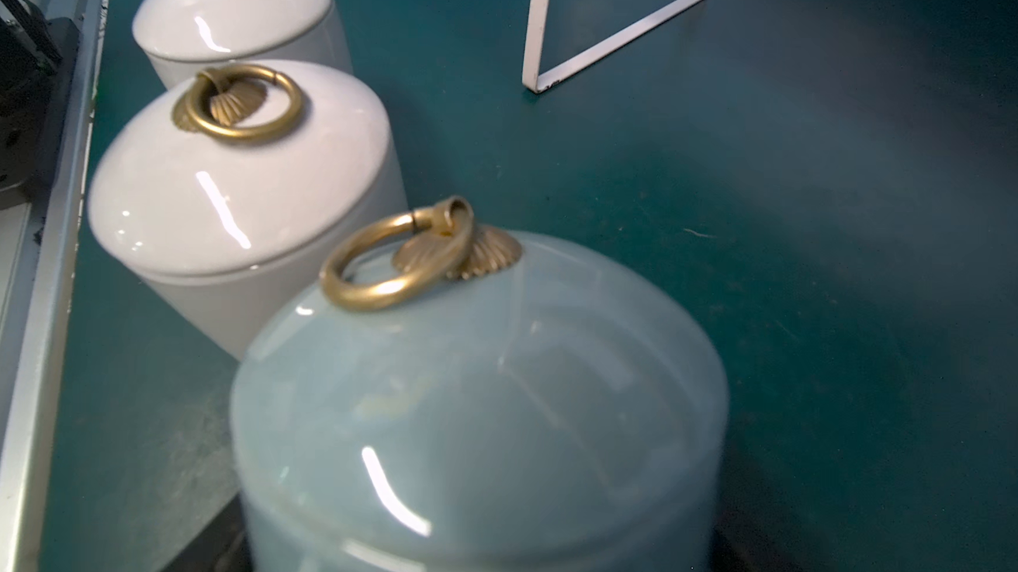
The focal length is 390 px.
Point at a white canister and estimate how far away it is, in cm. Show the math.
Position in the image: (244, 3)
Endpoints: (134, 18), (334, 1)
Size in pixels = √((334 − 134)² + (18 − 1)²) = 201 px
True size ≈ 7.8 cm
Distance = focal length × true size / size in pixels = 390 × 7.8 / 201 = 15.1 cm
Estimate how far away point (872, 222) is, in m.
0.193
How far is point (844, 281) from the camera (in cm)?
17.4
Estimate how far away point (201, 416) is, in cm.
14.1
